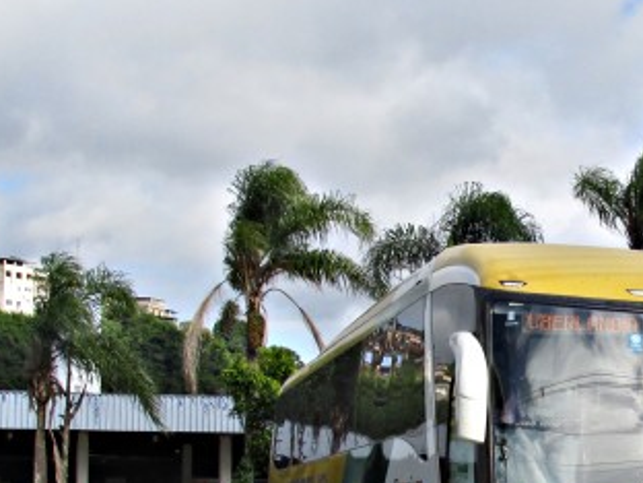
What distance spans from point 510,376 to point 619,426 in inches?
30.0

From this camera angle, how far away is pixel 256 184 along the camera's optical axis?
3422 centimetres

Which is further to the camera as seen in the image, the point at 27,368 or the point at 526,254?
the point at 27,368

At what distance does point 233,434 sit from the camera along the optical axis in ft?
162

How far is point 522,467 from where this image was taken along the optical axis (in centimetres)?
1019

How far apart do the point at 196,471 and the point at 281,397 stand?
120 feet

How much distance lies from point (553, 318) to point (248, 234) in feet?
74.9

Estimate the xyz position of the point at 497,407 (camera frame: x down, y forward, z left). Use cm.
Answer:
(107, 1035, -113)

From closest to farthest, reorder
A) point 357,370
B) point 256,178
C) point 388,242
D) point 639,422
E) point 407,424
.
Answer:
point 639,422 < point 407,424 < point 357,370 < point 388,242 < point 256,178

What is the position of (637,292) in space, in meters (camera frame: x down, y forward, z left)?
(0.34, 10.82, -2.12)

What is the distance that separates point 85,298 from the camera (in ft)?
113

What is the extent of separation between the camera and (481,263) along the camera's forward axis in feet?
36.6

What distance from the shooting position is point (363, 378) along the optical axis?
14593 mm

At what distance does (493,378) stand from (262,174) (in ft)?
79.2

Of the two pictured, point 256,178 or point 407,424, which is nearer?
point 407,424

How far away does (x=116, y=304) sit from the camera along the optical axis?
3542 cm

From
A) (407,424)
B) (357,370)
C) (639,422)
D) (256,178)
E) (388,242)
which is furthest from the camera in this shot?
(256,178)

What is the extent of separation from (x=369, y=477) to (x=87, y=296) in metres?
21.4

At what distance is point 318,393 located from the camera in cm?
1735

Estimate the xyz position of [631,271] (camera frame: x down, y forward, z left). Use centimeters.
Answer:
(21, 1114, -214)

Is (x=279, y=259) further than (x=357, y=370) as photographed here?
Yes

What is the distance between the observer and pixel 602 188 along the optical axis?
23.4 meters

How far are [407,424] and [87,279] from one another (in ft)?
75.2
